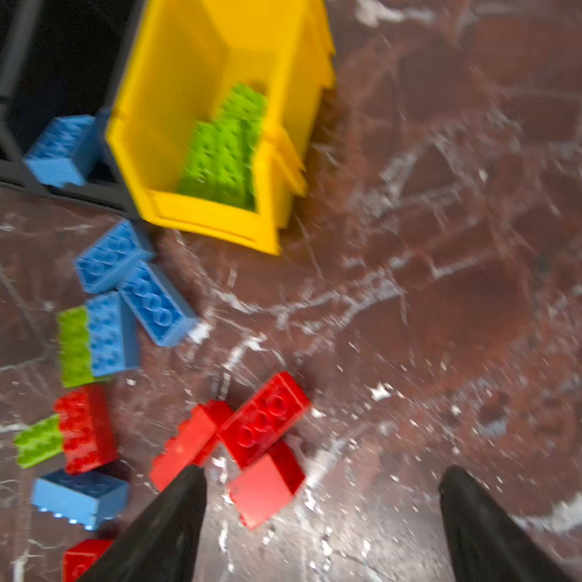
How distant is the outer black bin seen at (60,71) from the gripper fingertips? roughly 14.9 in
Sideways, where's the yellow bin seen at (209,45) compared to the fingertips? Something like 3.7 in to the left.
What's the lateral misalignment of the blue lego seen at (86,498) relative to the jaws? I'd say 7.2 in to the left.
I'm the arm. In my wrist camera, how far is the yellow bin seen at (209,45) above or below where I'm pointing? You need 5.4 in up.
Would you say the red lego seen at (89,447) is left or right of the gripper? I'm going with left.
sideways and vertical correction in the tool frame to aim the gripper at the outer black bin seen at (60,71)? It's 9.1 in to the left and 4.8 in up in the gripper's frame.
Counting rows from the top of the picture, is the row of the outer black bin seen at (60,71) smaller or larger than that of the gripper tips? The row number is smaller for the outer black bin seen at (60,71).
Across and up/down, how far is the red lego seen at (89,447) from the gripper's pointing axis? The alignment correction needed for the red lego seen at (89,447) in the end effector's frame is 7.6 in to the left and 5.6 in down.
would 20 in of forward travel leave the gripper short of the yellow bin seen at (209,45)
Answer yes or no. no
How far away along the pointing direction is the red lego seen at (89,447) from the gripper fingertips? Still 5.0 in.
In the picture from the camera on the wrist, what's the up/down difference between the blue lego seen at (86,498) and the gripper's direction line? 6.3 in down in the tool frame.
